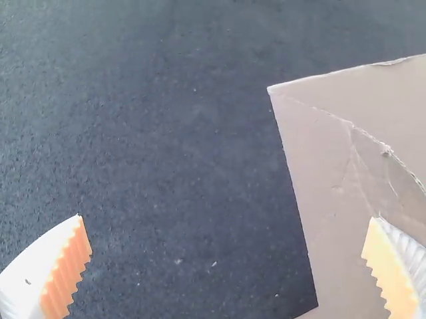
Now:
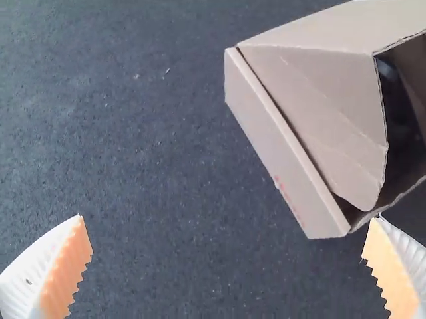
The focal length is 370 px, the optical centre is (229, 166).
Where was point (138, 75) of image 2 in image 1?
[179, 259]
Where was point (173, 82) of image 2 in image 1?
[217, 278]
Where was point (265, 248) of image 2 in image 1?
out of view
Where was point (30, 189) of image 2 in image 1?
out of view
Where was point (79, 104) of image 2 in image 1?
[105, 271]
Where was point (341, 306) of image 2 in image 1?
out of view
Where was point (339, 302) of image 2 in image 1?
out of view
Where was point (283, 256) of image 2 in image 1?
out of view
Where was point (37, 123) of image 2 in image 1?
hidden
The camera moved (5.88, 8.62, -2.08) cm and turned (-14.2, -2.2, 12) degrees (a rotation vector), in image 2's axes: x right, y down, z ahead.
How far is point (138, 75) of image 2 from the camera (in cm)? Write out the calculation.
Same point in image 1: (179, 259)
Lens distortion: too large to triangulate
Depth by eye: about 29.9 cm
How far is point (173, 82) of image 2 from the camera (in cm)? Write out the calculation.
Same point in image 1: (217, 278)
Lens distortion: too large to triangulate
Depth by eye: about 29.8 cm
